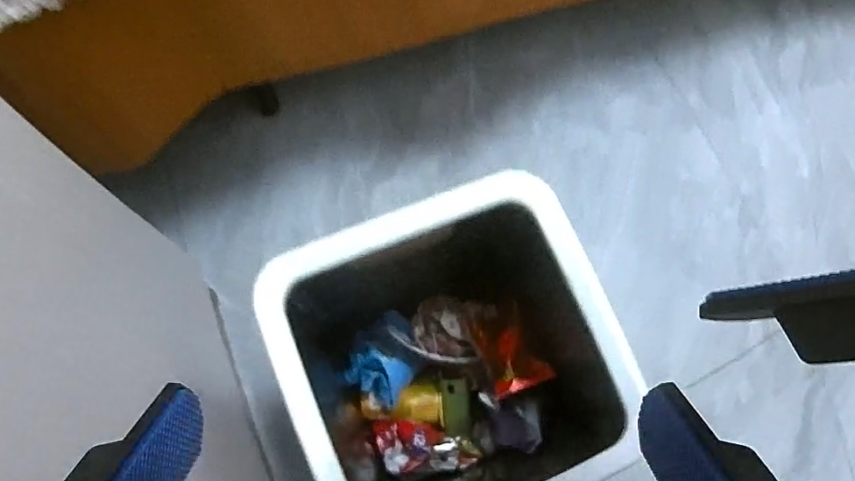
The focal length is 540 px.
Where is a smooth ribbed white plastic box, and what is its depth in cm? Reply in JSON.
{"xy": [503, 222], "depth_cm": 39.4}
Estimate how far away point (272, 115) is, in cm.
72.8
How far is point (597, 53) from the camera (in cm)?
75.1
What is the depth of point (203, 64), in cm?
50.5
